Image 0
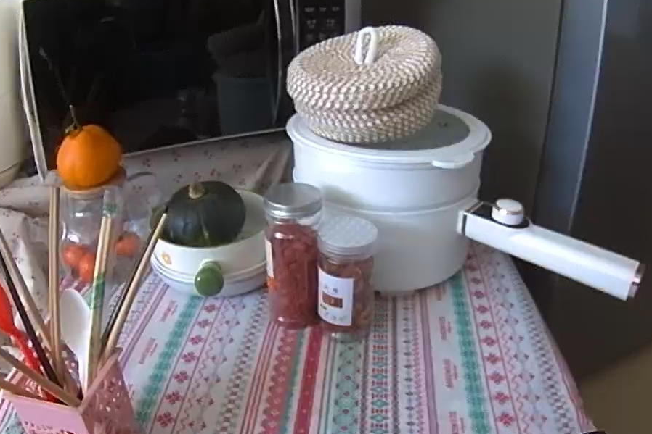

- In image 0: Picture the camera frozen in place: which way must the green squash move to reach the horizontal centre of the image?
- Right.
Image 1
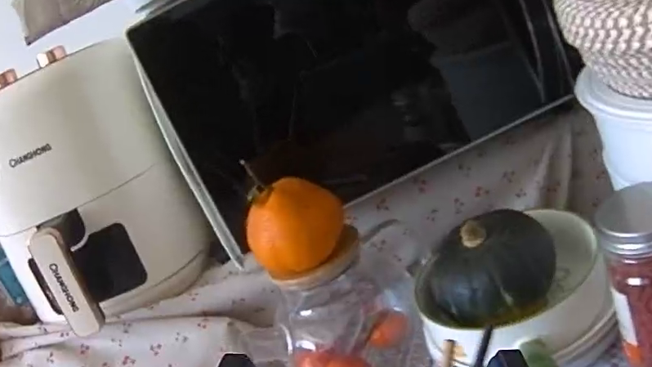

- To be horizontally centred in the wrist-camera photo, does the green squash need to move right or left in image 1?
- Left.
